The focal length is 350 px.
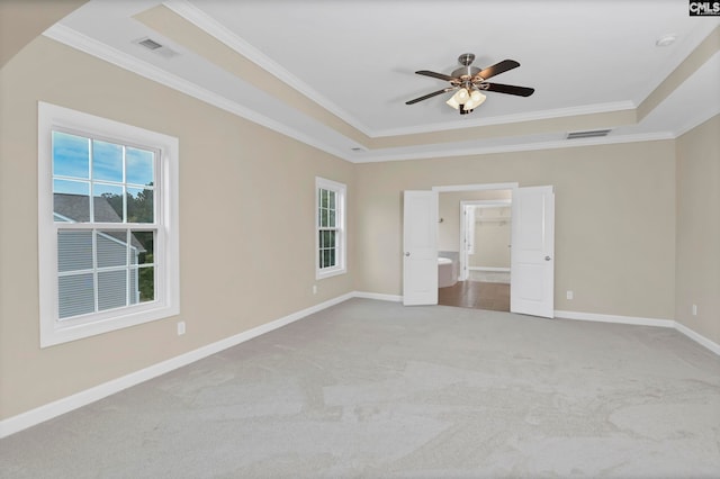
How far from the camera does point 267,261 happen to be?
4457mm

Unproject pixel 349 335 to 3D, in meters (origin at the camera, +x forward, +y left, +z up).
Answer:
(4.30, 0.13, -1.18)

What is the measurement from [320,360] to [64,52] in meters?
3.19

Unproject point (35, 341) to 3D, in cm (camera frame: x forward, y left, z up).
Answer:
(230, 214, -67)

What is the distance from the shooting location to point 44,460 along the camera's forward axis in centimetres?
196

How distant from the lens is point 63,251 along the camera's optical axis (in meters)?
2.52

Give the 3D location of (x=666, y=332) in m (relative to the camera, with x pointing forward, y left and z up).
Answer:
(4.51, -3.95, -1.20)

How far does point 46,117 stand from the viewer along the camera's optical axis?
236 cm

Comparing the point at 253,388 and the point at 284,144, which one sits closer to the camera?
the point at 253,388

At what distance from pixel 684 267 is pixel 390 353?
4043 mm

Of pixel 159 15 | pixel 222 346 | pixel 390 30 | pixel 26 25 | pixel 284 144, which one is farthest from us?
pixel 284 144

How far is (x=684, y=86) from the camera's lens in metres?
3.24

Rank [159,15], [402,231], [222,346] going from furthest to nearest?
[402,231], [222,346], [159,15]

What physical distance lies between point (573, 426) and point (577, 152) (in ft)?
14.1

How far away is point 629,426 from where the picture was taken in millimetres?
2299

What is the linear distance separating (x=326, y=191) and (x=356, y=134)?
1171mm

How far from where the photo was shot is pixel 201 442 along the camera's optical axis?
2.13 m

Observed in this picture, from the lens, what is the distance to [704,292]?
403 cm

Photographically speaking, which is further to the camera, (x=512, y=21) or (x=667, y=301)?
(x=667, y=301)

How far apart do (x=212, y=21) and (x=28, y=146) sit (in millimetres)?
1543

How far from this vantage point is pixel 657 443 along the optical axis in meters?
2.12

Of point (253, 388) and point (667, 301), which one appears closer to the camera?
point (253, 388)

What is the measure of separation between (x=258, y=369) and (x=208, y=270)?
1143 mm
